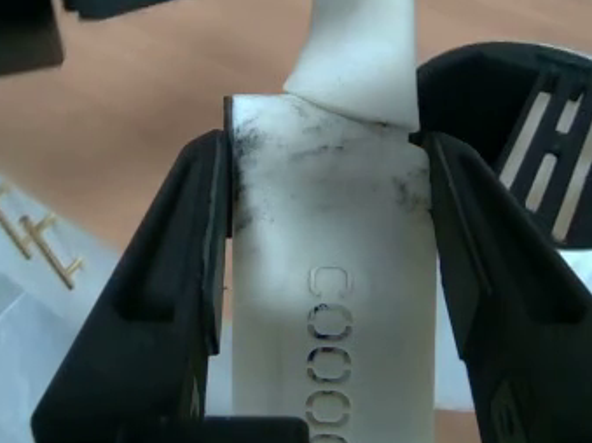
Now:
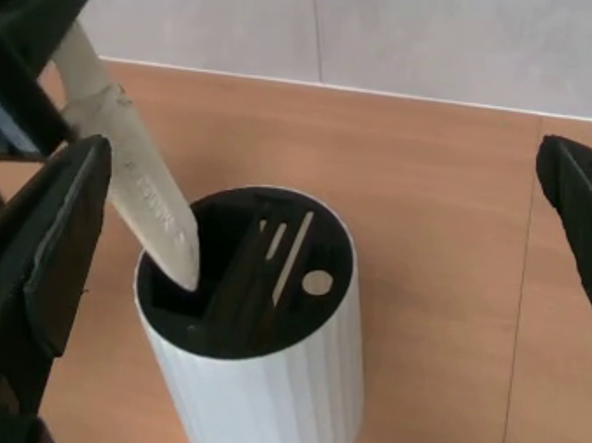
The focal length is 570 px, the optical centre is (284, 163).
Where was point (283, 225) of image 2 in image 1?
[577, 98]
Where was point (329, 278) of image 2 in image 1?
out of view
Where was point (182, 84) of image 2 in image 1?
out of view
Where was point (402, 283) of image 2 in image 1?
out of view
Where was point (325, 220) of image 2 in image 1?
out of view
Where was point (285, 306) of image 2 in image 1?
out of view
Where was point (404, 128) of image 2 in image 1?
out of view
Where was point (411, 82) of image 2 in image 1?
out of view
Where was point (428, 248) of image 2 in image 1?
out of view
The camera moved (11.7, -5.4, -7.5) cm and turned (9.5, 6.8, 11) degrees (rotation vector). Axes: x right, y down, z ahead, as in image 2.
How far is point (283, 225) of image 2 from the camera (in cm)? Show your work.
In image 1: (577, 98)
Lens distortion: small
With the camera's turn undone = (577, 98) rotated by (-9.5, -6.8, -11) degrees = (486, 148)
Disparity in x = 486 - 283 = 203 px
Pixels from centre = 486 - 284 = 202 px
Depth = (focal length × move right - pixels from centre × move ahead) / disparity = (570 × 11.7 - 202 × (-7.5)) / 203 = (6669 - (-1515)) / 203 = 8184 / 203 = 40.3 cm
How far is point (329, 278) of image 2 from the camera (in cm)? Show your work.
In image 1: out of view, so can't triangulate
Estimated depth ≈ 36.2 cm
